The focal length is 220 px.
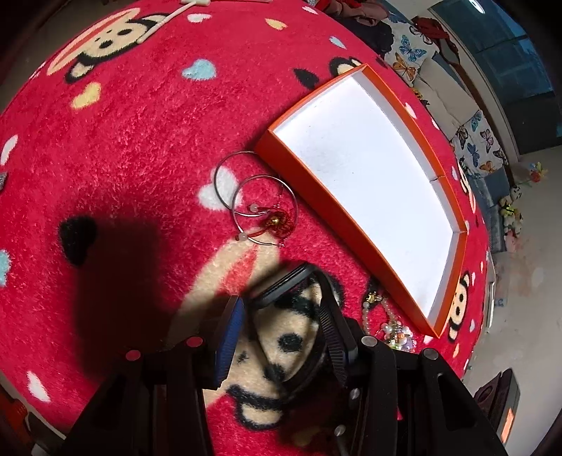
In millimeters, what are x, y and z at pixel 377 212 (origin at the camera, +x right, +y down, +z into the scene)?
(94, -31, 194)

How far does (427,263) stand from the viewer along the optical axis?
235 mm

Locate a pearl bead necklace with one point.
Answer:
(390, 322)

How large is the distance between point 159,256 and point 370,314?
18.5cm

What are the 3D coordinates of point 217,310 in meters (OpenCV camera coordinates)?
(-0.041, 0.043, 0.129)

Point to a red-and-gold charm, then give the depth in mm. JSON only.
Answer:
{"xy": [277, 222], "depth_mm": 137}

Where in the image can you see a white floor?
(521, 269)

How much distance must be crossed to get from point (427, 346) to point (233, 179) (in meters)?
0.331

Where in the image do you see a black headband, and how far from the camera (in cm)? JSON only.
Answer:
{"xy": [281, 284], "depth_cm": 14.2}

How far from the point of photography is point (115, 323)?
0.100 m

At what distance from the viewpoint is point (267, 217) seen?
14.7 cm

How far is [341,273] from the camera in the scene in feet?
0.561

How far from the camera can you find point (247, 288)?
13.9 cm

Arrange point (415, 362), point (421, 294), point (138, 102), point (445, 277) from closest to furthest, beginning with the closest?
1. point (415, 362)
2. point (138, 102)
3. point (421, 294)
4. point (445, 277)

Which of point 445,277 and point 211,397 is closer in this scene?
point 211,397

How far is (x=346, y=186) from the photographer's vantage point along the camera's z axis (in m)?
0.178

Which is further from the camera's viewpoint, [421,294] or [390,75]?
[390,75]

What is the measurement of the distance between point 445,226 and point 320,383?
0.293 m

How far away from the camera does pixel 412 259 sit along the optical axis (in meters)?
0.218

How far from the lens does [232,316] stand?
0.324 feet

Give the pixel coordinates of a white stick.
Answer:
(164, 21)
